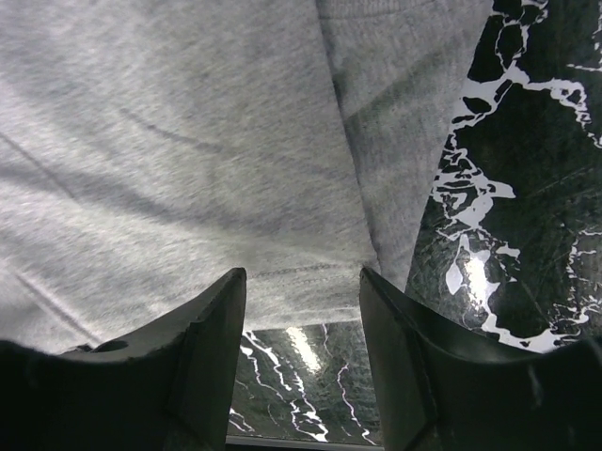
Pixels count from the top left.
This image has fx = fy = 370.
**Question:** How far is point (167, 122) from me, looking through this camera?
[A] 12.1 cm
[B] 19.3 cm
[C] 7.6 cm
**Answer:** [A]

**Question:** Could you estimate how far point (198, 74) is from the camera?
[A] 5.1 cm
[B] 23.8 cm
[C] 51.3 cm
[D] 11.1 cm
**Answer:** [D]

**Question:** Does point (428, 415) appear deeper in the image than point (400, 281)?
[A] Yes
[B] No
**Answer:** [B]

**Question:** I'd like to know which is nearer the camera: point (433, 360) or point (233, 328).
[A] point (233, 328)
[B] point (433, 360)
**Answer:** [B]

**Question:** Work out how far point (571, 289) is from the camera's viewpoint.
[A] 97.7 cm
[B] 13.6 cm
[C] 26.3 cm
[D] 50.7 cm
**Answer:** [B]

